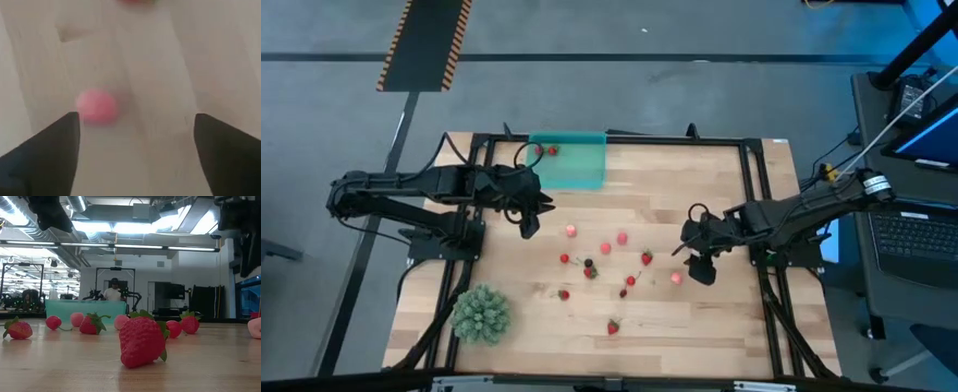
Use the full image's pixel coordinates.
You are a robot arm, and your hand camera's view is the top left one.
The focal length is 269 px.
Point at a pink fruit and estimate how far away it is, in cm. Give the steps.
Position in the image: (97, 106)
Endpoints: (98, 88), (98, 125)
Size in pixels = 125 - 88 = 37 px
Real size ~ 2.7 cm
Depth = focal length * real size / size in pixels = 269 * 2.7 / 37 = 19.6 cm
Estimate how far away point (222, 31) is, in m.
0.207
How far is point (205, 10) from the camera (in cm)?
20.9
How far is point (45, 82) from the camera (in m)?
0.231
